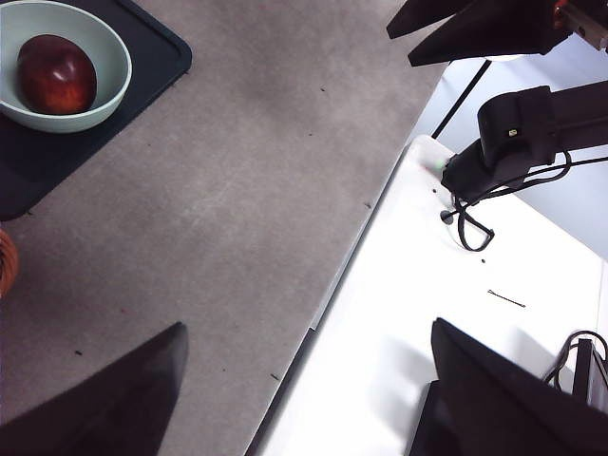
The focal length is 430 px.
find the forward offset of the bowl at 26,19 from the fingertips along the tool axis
approximately 30.4 centimetres
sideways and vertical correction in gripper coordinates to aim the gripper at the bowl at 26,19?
24.6 centimetres left; 11.0 centimetres up
